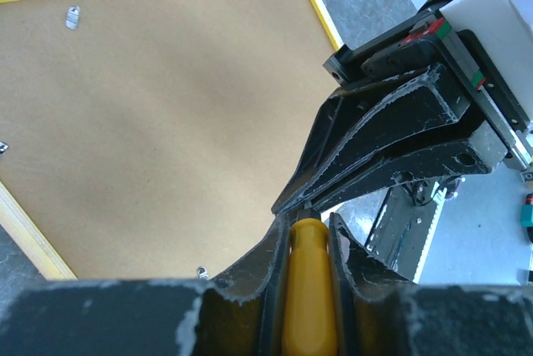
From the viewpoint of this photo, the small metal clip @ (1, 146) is 24.3 cm away.
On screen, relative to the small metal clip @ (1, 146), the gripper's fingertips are lower.
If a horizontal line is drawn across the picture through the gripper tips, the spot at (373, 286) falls below it.
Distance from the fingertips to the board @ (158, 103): 24.5 cm.
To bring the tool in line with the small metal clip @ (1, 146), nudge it left.
